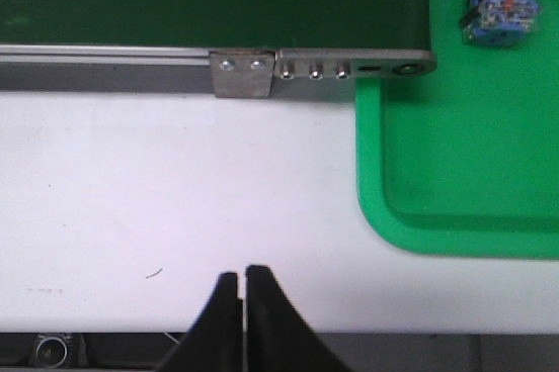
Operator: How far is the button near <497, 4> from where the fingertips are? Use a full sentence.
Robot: From the fingertips, the distance to the button near <497, 4> comes to 26.0 centimeters.
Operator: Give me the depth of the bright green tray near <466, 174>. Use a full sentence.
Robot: The bright green tray near <466, 174> is at a depth of 30.2 centimeters.
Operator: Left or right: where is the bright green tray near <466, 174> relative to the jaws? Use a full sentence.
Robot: Aligning the TCP with the bright green tray near <466, 174> requires a shift to the right.
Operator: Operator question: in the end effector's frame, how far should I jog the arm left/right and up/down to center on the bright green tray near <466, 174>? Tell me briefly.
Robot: You'd move 13.5 centimeters to the right and 3.6 centimeters down.
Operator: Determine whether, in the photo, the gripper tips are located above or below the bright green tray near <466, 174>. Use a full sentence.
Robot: The gripper tips appear below the bright green tray near <466, 174> in the photo.
